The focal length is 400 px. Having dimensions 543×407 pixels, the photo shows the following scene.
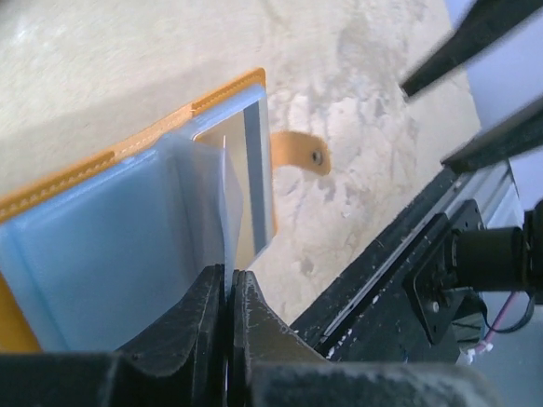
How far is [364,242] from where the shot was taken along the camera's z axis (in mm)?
330

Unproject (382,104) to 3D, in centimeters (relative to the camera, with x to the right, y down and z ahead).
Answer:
(10.4, -9.3, 38.6)

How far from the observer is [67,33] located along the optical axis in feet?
0.59

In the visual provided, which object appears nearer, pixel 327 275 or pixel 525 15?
pixel 525 15

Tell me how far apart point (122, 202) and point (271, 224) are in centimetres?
12.0

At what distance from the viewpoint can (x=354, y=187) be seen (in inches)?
13.01

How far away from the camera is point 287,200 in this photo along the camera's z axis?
0.27 m

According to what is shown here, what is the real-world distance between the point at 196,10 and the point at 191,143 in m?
0.14

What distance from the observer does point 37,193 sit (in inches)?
4.44

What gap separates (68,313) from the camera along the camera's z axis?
12.1 centimetres

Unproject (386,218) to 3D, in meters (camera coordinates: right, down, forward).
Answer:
(0.100, 0.013, 0.360)

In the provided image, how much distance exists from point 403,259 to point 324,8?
0.23m

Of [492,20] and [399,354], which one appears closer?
[492,20]

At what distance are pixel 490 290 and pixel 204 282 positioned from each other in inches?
14.23

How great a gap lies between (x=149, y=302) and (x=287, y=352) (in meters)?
0.08

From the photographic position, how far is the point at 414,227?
0.40 meters

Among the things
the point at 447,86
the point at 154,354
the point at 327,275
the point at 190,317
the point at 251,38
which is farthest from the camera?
the point at 447,86

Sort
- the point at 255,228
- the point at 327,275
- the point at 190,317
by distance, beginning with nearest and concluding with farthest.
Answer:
1. the point at 190,317
2. the point at 255,228
3. the point at 327,275

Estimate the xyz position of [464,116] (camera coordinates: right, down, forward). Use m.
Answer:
(0.256, -0.115, 0.547)

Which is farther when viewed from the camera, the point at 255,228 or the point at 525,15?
the point at 255,228

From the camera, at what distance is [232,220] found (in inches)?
5.53

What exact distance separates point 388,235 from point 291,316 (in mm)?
145

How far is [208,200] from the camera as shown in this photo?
140 millimetres
